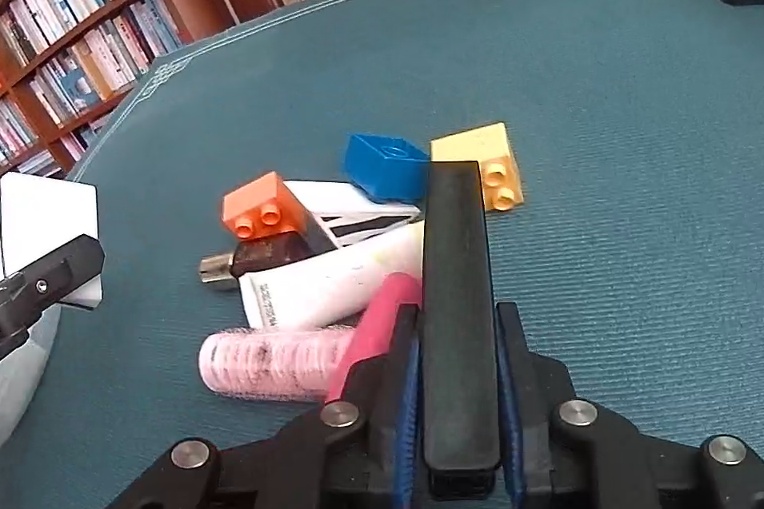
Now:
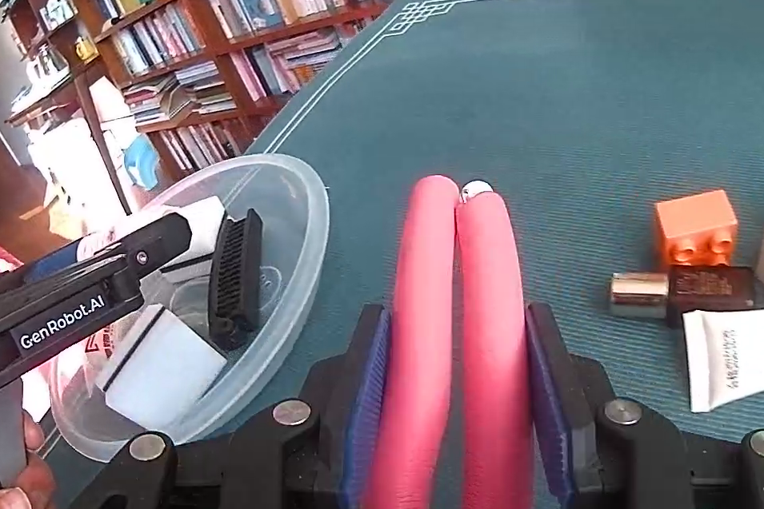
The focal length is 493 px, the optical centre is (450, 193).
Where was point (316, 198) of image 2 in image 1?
hidden
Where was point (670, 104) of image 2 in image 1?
[307, 106]
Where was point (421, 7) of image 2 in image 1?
[168, 68]
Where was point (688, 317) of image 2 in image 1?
[242, 280]
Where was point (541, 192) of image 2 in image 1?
[195, 208]
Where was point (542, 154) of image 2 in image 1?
[203, 177]
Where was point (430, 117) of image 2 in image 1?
[145, 167]
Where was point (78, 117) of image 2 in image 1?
out of view
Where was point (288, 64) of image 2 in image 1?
hidden
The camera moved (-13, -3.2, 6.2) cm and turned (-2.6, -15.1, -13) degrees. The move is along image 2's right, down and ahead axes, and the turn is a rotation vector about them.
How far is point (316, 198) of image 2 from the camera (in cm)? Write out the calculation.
Same point in image 1: hidden, so can't triangulate
Depth ≈ 25.6 cm
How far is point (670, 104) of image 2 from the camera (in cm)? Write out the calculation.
Same point in image 1: (307, 106)
Lens distortion: too large to triangulate
Depth ≈ 28.1 cm
